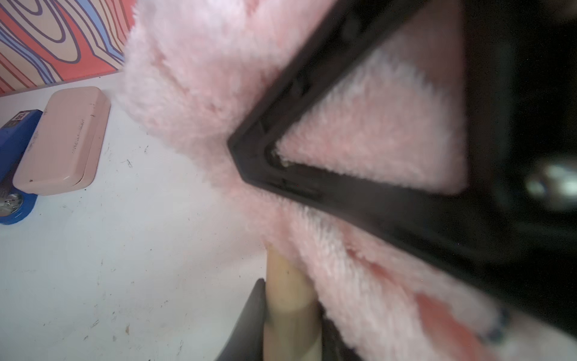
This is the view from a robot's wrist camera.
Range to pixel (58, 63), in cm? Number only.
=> 36.6
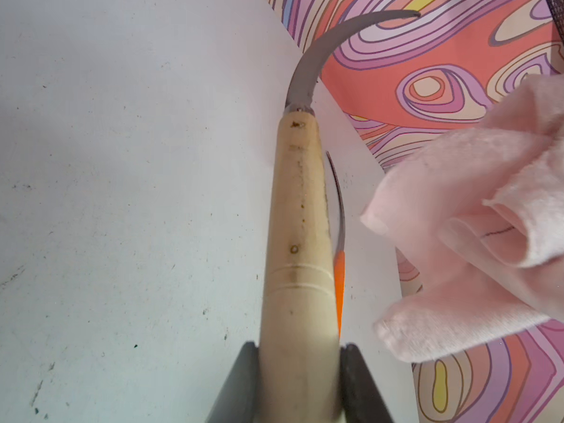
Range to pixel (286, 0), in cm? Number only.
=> 51.2
